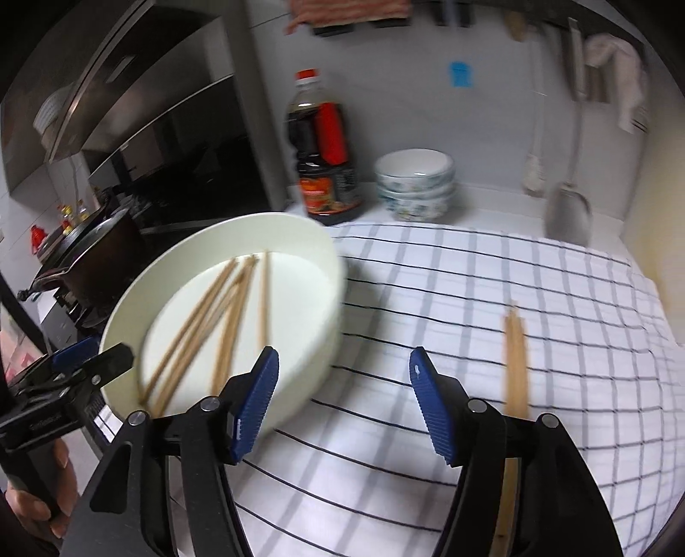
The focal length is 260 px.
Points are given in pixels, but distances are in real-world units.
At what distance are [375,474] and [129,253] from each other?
18.00 inches

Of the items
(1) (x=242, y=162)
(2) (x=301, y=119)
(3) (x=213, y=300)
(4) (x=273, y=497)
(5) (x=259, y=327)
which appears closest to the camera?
(4) (x=273, y=497)

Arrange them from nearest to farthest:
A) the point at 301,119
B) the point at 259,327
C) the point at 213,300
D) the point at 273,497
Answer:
the point at 273,497
the point at 259,327
the point at 213,300
the point at 301,119

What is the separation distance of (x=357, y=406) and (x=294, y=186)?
1.494 feet

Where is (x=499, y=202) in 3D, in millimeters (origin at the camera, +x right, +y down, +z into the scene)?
(277, -162, 391)

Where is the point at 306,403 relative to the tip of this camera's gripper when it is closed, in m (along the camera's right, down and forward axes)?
(-0.034, 0.062, 0.088)

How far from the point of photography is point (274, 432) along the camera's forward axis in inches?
7.84

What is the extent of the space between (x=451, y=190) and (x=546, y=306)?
214 mm

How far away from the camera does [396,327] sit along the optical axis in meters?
0.264

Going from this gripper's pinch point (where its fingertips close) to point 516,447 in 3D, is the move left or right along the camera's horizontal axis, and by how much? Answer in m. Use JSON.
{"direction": "right", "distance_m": 0.053}

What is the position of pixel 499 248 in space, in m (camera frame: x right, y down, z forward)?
(0.209, -0.060, 0.307)

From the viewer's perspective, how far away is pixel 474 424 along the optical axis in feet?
0.215

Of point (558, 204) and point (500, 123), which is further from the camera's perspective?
point (500, 123)

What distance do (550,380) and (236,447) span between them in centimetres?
26.2

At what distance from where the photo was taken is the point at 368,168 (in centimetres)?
44.8

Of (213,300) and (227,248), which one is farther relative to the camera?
(227,248)

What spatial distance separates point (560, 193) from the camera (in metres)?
0.274

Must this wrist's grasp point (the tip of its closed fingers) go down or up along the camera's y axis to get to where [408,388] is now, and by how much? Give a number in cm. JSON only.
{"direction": "down", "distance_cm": 4.8}

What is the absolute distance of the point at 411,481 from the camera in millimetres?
157

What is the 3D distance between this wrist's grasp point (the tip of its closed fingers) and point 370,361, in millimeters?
118

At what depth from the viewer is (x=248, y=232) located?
13.35 inches

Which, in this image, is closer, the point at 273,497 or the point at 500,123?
the point at 273,497

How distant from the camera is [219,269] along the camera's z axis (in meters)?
0.349

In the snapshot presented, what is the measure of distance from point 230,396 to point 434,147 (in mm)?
455

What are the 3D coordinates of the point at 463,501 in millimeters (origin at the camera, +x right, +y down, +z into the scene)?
(27, 47, 41)

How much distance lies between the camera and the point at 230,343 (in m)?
0.244

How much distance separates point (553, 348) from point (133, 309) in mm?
500
